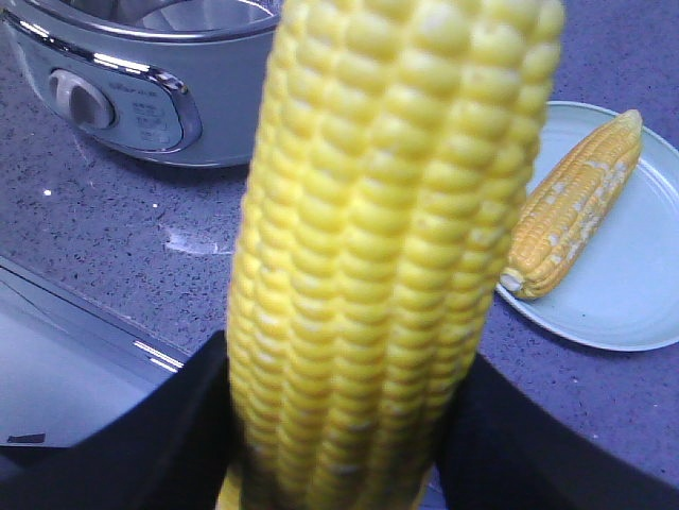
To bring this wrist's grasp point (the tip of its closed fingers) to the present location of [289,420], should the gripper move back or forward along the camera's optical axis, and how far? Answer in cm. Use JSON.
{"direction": "back", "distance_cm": 2.9}

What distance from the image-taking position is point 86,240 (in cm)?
36.0

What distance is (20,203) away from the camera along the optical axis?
368mm

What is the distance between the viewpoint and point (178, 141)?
32.1 cm

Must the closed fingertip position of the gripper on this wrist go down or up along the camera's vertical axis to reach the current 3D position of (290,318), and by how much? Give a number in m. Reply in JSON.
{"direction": "up", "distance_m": 0.017}

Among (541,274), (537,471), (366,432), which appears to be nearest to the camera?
(537,471)

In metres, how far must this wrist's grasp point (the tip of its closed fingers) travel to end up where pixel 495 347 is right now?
0.256

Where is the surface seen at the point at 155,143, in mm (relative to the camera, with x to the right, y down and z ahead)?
(-117, -60, 323)

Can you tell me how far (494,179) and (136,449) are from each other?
0.205 feet

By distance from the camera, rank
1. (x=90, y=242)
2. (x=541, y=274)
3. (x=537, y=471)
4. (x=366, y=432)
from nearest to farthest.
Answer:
(x=537, y=471)
(x=366, y=432)
(x=541, y=274)
(x=90, y=242)

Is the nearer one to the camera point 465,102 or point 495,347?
point 465,102

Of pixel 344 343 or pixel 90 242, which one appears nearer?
pixel 344 343

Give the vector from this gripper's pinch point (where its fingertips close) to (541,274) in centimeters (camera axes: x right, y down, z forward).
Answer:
(12.2, -0.9, 20.7)

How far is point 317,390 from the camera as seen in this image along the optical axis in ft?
0.287

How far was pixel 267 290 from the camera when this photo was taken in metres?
0.086

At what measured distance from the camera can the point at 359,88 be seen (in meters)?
0.070

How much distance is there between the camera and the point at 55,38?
277mm

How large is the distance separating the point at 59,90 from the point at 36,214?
4.55 inches

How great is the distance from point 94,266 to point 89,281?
1.1 centimetres

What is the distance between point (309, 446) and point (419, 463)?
0.83 inches

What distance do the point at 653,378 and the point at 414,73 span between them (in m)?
0.364

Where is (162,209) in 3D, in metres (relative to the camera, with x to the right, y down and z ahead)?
(-0.130, -0.022, 0.375)

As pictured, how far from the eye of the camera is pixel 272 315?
87 millimetres

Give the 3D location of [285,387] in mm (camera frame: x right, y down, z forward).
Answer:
(-10, 25, 89)

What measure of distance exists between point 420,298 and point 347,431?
0.092 ft

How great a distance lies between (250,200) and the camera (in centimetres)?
8.8
